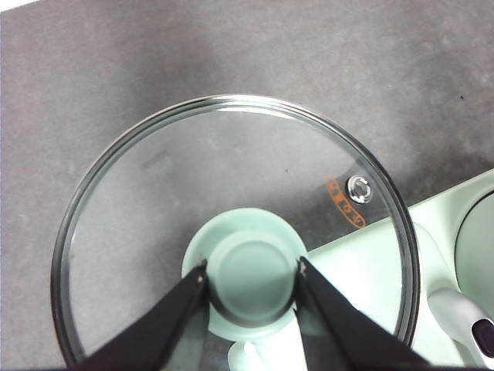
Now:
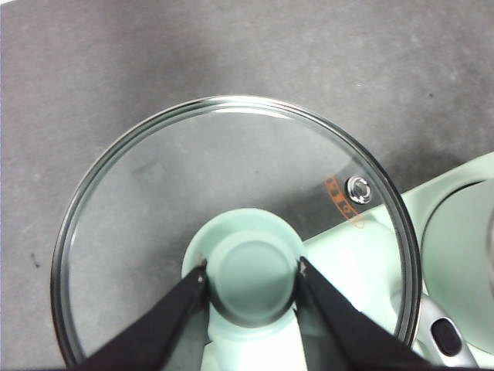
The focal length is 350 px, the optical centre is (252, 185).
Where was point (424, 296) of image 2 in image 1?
[464, 297]
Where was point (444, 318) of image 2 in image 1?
[485, 318]
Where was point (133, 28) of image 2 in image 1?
[166, 25]
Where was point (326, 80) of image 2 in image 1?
[356, 80]
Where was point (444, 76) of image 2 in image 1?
[476, 78]
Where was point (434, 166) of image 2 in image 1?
[465, 168]
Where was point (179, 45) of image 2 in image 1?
[211, 44]
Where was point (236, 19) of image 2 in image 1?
[267, 18]
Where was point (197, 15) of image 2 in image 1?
[229, 14]
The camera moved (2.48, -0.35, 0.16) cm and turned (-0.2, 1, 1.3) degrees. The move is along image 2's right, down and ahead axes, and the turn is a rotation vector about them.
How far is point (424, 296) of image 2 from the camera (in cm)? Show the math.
Match in image 1: (464, 297)
Lens distortion: small
With the camera's turn undone = (464, 297) rotated by (0.2, -1, -1.3) degrees = (458, 290)
Parallax in x = 458 − 424 = 34 px
Pixels from centre = 458 − 252 = 206 px
Depth = (focal length × move right − pixels from centre × move ahead) / parallax = (350 × 2.48 − 206 × 0.16) / 34 = (868 − 32.96) / 34 = 835.04 / 34 = 24.6 cm
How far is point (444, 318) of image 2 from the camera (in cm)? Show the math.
Match in image 1: (485, 318)
Lens distortion: small
With the camera's turn undone = (485, 318) rotated by (0.2, -1, -1.3) degrees = (479, 310)
Parallax in x = 479 − 444 = 35 px
Pixels from centre = 479 − 252 = 227 px
Depth = (focal length × move right − pixels from centre × move ahead) / parallax = (350 × 2.48 − 227 × 0.16) / 35 = (868 − 36.32) / 35 = 831.68 / 35 = 23.8 cm
